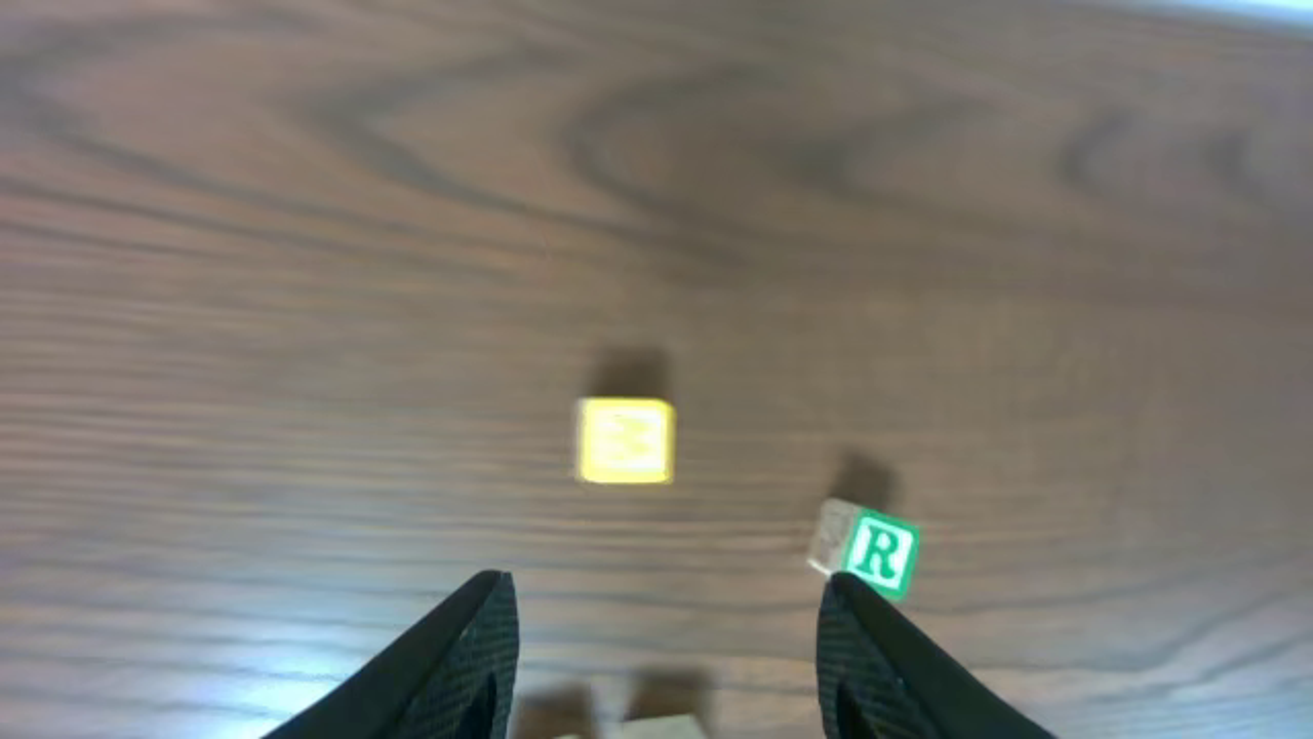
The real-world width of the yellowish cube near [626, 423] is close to 34 mm.
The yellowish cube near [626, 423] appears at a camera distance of 245 mm.
